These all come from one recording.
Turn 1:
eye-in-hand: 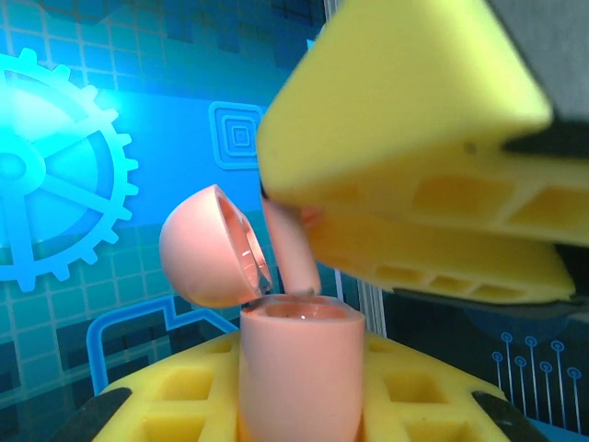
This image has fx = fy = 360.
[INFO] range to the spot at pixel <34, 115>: 43.0cm
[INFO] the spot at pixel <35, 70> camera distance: 43.5cm
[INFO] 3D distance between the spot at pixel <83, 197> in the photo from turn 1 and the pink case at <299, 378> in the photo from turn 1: 49.5cm
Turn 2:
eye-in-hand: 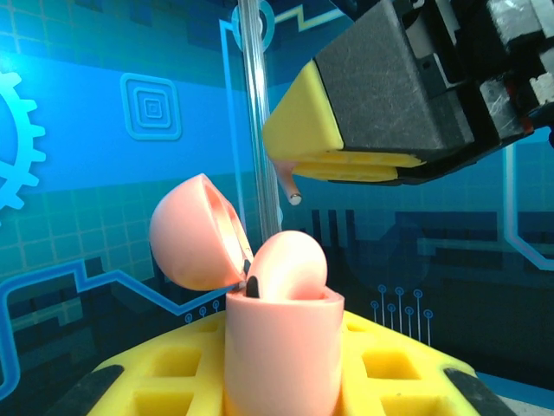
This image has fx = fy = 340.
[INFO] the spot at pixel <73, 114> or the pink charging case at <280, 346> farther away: the spot at pixel <73, 114>
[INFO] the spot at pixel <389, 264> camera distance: 69.3cm
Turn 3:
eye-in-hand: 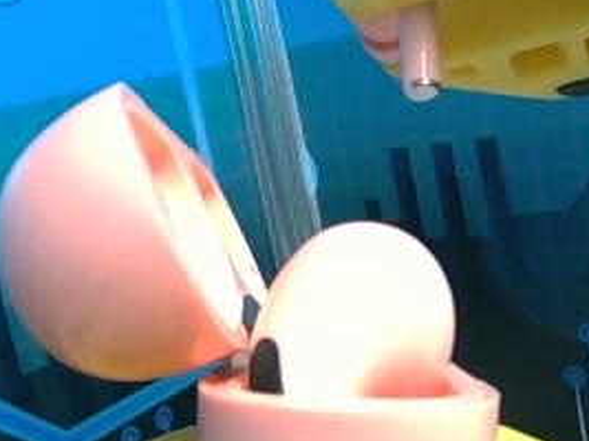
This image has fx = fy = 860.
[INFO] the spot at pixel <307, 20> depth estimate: 78.4cm
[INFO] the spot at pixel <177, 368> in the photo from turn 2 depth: 6.5cm
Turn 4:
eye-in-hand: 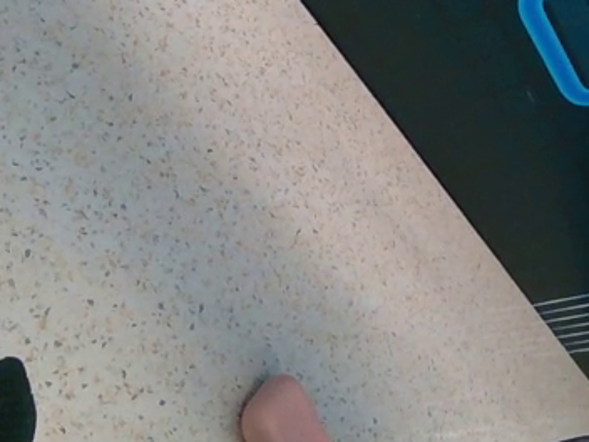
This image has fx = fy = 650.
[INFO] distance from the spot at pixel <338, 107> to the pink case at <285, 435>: 25.8cm
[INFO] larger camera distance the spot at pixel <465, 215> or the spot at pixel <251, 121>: the spot at pixel <465, 215>
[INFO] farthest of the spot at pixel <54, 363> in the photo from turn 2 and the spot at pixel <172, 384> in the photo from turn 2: the spot at pixel <54, 363> in the photo from turn 2
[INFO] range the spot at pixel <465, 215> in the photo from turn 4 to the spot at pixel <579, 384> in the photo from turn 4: 32.2cm
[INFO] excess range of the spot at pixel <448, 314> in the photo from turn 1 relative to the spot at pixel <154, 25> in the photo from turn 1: 15.5cm
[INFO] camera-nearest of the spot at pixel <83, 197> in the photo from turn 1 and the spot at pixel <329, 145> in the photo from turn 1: the spot at pixel <329, 145> in the photo from turn 1
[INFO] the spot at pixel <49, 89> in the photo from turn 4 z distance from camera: 30.5cm
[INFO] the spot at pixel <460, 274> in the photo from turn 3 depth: 75.8cm
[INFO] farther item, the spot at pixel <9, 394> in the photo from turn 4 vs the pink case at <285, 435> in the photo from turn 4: the pink case at <285, 435> in the photo from turn 4
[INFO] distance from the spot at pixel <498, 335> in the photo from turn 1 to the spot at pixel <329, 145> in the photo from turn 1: 71.5cm
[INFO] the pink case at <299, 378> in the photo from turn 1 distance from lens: 5.0cm
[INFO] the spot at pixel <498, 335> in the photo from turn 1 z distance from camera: 62.8cm
